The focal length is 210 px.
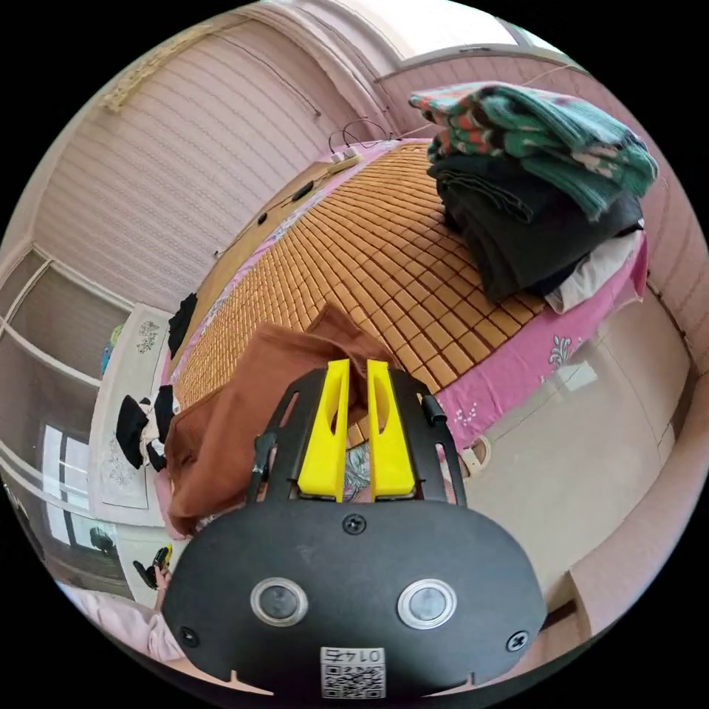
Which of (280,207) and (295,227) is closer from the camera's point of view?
(295,227)

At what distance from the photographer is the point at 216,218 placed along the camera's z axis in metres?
1.188

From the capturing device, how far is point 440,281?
0.853 ft

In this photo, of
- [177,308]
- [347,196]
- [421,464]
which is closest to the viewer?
[421,464]

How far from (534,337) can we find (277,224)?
1.022 meters

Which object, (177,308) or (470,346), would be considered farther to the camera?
(177,308)

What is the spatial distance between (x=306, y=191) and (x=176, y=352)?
1395 mm

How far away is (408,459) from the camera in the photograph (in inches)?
2.61

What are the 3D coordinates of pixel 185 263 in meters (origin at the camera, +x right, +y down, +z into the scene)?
(-1.457, -0.841, 1.303)

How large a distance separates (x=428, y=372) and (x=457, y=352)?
0.133ft

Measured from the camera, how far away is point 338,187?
1.983 feet

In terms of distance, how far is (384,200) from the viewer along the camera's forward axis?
16.21 inches

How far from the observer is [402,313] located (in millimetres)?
279

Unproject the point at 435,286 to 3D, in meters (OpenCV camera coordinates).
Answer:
(0.109, -0.104, 0.263)

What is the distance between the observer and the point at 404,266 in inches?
12.00

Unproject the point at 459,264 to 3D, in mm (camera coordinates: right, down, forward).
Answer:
(146, -136, 252)

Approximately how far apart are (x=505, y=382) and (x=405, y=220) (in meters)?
0.337

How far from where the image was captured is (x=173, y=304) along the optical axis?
1463 millimetres

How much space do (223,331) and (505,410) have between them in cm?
81.3

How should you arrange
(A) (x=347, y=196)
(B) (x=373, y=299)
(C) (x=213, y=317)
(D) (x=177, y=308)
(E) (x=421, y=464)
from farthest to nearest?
(D) (x=177, y=308) → (C) (x=213, y=317) → (A) (x=347, y=196) → (B) (x=373, y=299) → (E) (x=421, y=464)

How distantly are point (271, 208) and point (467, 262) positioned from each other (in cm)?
132.0

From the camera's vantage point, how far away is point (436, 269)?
270 mm

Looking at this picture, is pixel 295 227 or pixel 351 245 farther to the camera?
pixel 295 227
